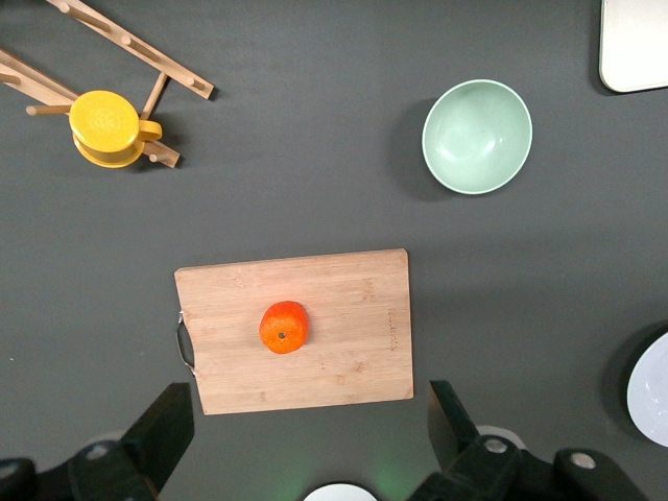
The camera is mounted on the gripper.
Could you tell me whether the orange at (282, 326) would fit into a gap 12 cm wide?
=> Yes.
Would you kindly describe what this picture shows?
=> A top-down view of a dark grey surface with an orange fruit on a wooden cutting board, a light green bowl, a yellow mug hanging on a wooden rack, some white items at the edges, and black gripper parts at the bottom.
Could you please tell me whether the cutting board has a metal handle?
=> Yes, it does.
